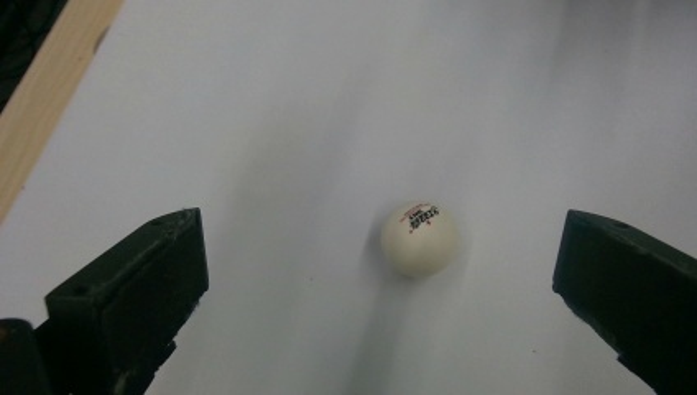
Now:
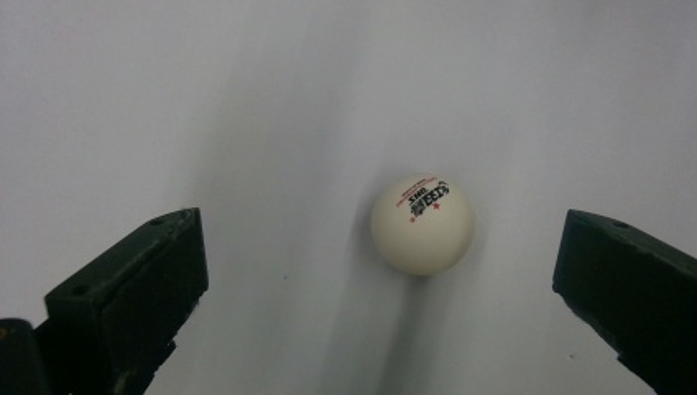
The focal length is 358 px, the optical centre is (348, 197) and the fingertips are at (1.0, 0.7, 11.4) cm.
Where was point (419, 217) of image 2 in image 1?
[415, 230]
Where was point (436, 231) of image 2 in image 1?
[429, 240]
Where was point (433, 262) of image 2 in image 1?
[427, 265]
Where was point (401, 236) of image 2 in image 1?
[402, 244]
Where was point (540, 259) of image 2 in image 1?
[516, 265]
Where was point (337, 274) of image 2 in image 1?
[351, 278]
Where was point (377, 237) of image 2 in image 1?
[384, 247]
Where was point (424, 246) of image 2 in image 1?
[420, 252]
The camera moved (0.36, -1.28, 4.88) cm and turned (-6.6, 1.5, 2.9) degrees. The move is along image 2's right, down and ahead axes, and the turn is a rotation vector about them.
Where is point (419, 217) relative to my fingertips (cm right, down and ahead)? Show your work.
In image 1: (415, 230)
Lens distortion: small
Corrected for the turn = (415, 230) rotated by (6.6, -1.5, -2.9) degrees = (406, 185)
Shift in y = 185 − 217 = -32 px
Pixels from centre = 185 − 197 = -12 px
Depth = (focal length × move down − pixels from centre × move ahead) ÷ shift = (358 × (-1.28) − (-12) × 4.88) ÷ (-32) = (-458.24 − (-58.56)) ÷ (-32) = -399.68 ÷ (-32) = 12.5 cm
Right of the camera = (x − centre x) × depth ÷ focal length = (419 − 348) × 12.5 ÷ 358 = 2.5 cm
Down from the camera = (y − centre y) × depth ÷ focal length = (217 − 197) × 12.5 ÷ 358 = 0.7 cm
From the fingertips = (right, down, depth) − fingertips = (2.5, 0.7, 12.5) − (1.0, 0.7, 11.4) = (1.5, 0.0, 1.1) cm
If I closed now, would that point be between the fingertips? maybe
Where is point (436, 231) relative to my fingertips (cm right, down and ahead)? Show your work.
In image 1: (429, 240)
Lens distortion: small
Corrected for the turn = (429, 240) rotated by (6.6, -1.5, -2.9) degrees = (420, 195)
Shift in y = 195 − 231 = -36 px
Pixels from centre = 195 − 197 = -2 px
Depth = (focal length × move down − pixels from centre × move ahead) ÷ shift = (358 × (-1.28) − (-2) × 4.88) ÷ (-36) = (-458.24 − (-9.76)) ÷ (-36) = -448.48 ÷ (-36) = 12.5 cm
Right of the camera = (x − centre x) × depth ÷ focal length = (436 − 348) × 12.5 ÷ 358 = 3.1 cm
Down from the camera = (y − centre y) × depth ÷ focal length = (231 − 197) × 12.5 ÷ 358 = 1.2 cm
From the fingertips = (right, down, depth) − fingertips = (3.1, 1.2, 12.5) − (1.0, 0.7, 11.4) = (2.1, 0.5, 1.1) cm
If I closed now, would that point be between the fingertips? maybe
